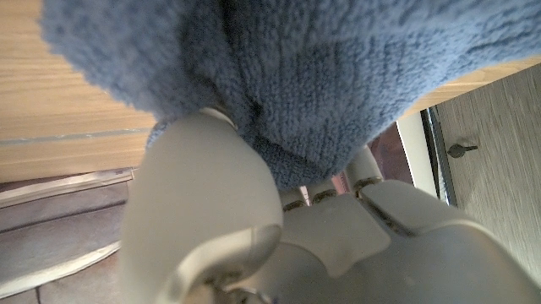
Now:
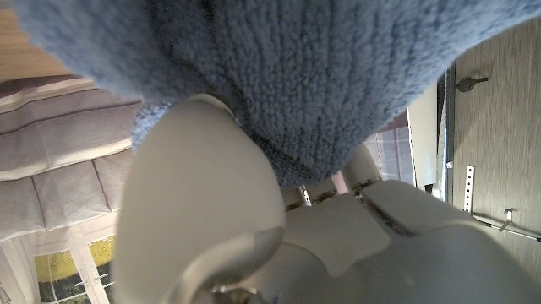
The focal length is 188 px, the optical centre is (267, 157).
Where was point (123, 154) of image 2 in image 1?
[83, 274]
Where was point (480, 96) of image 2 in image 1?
[474, 163]
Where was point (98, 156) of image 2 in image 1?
[48, 280]
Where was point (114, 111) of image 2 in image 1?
[81, 218]
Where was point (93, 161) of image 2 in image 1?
[39, 288]
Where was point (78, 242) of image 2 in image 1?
out of view
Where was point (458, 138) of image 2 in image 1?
[461, 203]
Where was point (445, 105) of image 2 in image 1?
[440, 169]
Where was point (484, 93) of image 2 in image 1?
[477, 160]
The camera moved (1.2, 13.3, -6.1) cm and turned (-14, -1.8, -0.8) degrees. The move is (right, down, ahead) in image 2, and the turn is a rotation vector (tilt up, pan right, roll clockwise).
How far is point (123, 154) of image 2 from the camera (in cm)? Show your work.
In image 1: (83, 274)
Lens distortion: small, but non-square pixels can throw off triangulation
Depth: about 54.8 cm
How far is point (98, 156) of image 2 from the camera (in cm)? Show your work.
In image 1: (48, 280)
Lens distortion: small, but non-square pixels can throw off triangulation
Depth: about 52.8 cm
